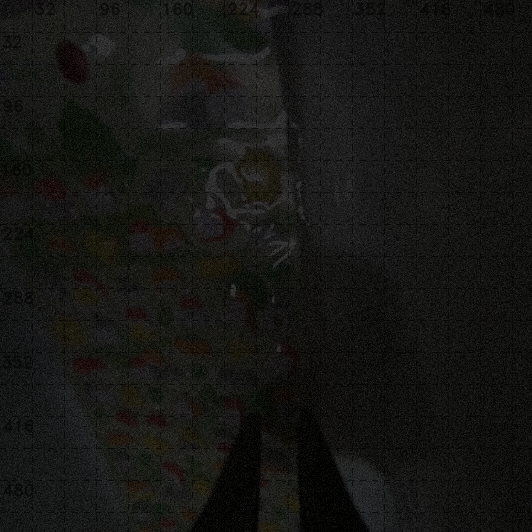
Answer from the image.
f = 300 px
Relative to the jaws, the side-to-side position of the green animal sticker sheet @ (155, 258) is 3 centimetres to the left.
